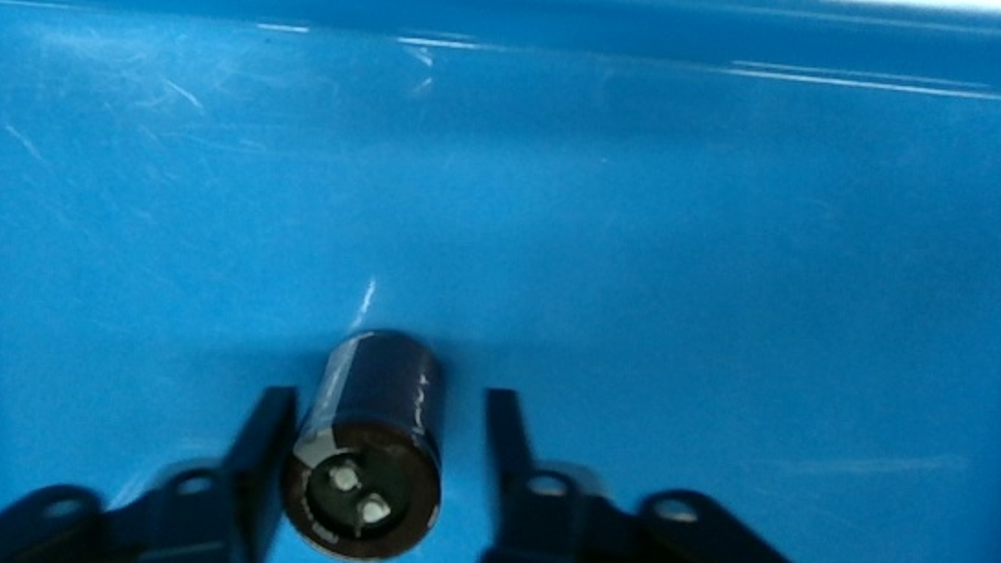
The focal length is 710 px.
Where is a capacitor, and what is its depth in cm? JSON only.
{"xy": [360, 481], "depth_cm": 12.9}
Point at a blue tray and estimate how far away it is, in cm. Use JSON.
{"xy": [677, 176], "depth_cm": 15.7}
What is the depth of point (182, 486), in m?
0.116
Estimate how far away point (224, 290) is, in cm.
16.7
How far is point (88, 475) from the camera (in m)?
0.178
